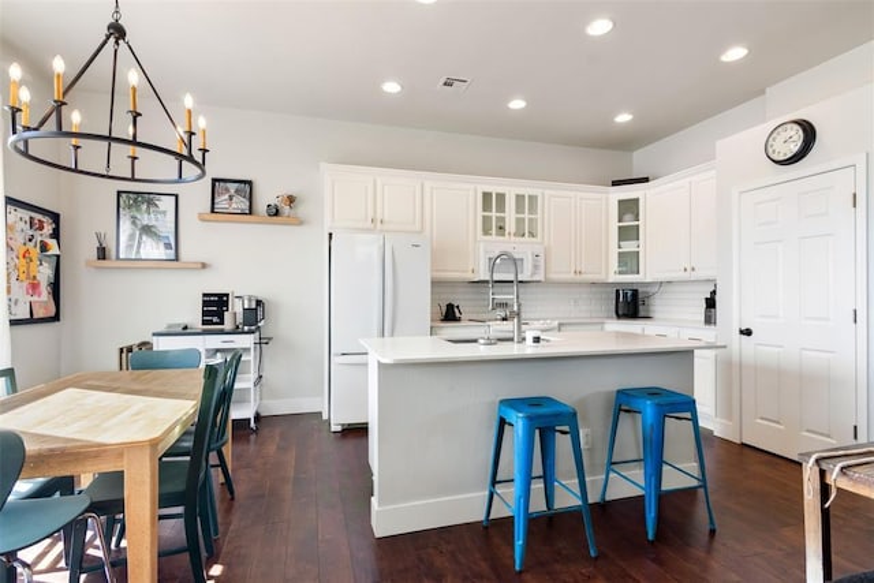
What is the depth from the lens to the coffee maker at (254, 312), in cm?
392.8
